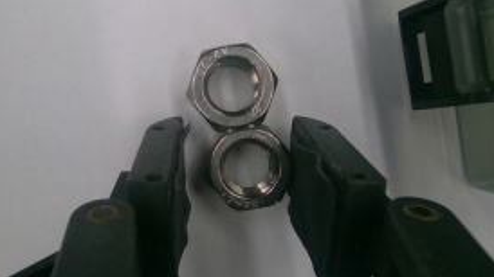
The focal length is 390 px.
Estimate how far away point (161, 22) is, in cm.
11.1
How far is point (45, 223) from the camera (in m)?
0.11
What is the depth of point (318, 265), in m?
0.08
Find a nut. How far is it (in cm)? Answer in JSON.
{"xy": [237, 56], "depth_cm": 10.2}
